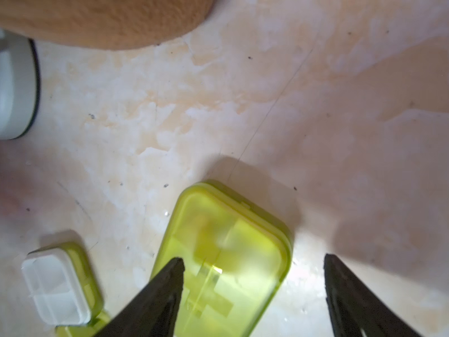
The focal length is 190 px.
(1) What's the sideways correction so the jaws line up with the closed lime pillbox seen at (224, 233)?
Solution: About 1.4 centimeters to the left.
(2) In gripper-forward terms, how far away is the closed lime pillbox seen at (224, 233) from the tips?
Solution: 0.9 centimeters ahead.
